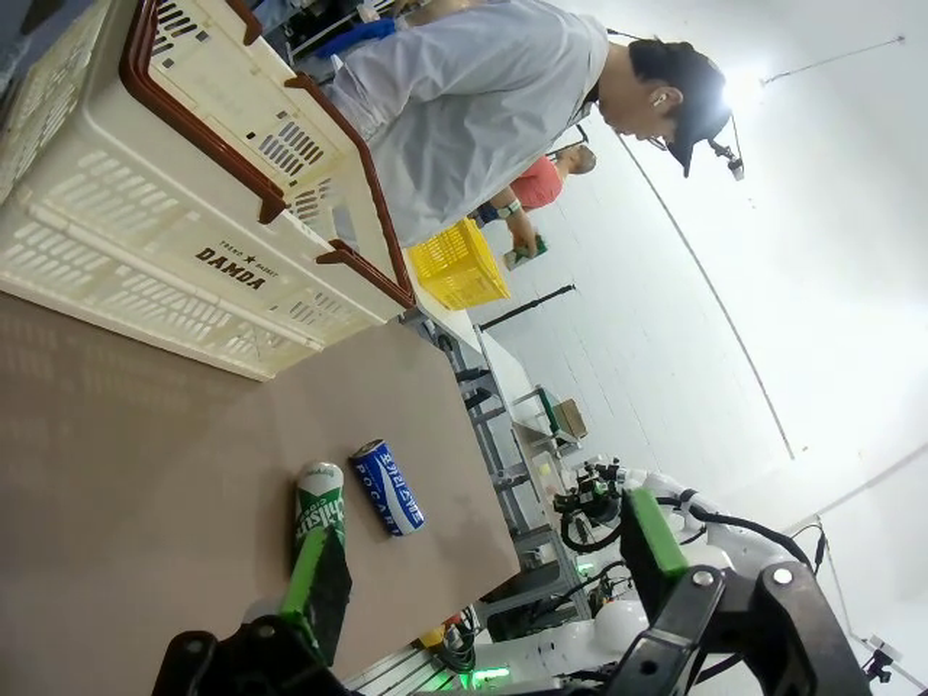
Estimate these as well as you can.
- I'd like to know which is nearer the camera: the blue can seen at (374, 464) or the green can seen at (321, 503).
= green can
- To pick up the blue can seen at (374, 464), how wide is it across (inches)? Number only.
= 2
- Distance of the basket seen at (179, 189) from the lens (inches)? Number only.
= 11
